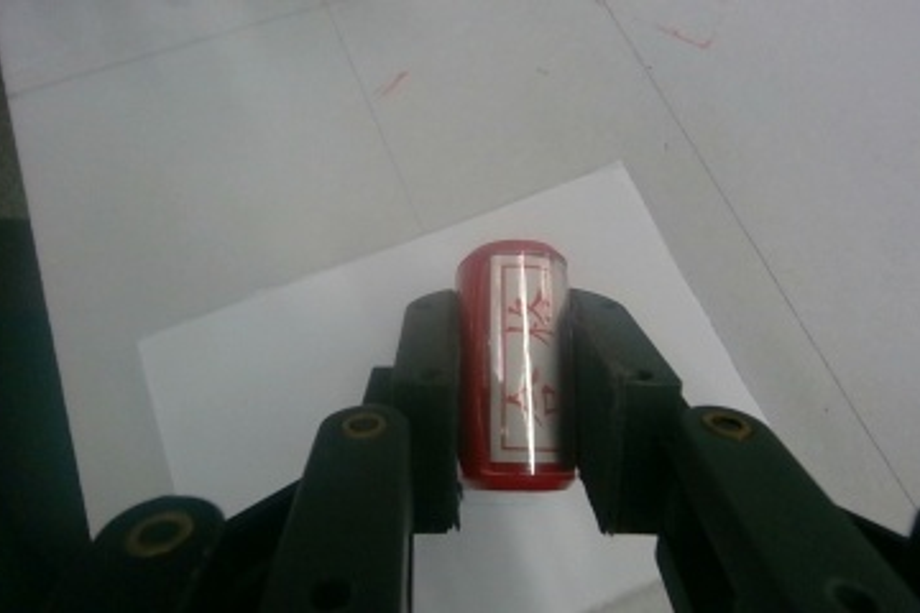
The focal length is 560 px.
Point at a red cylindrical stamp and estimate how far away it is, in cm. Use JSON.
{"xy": [517, 450], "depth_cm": 8.9}
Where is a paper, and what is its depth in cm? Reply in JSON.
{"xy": [256, 369], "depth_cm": 15.1}
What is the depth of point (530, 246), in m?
0.104
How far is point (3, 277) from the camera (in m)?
0.218
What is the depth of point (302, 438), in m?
0.145
